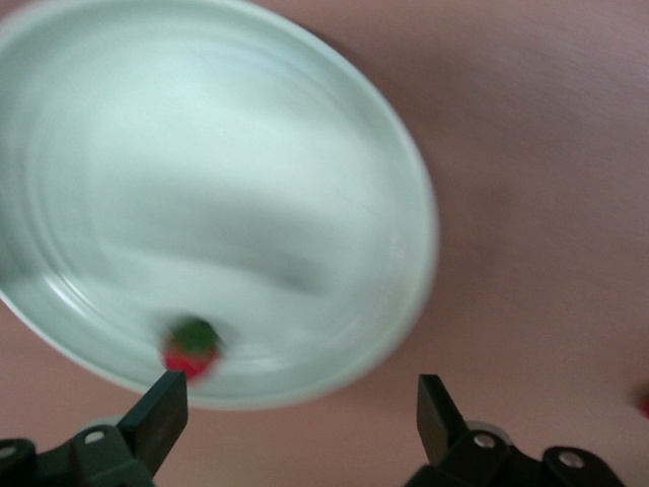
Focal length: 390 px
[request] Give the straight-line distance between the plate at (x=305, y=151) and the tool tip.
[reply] 10.3 cm
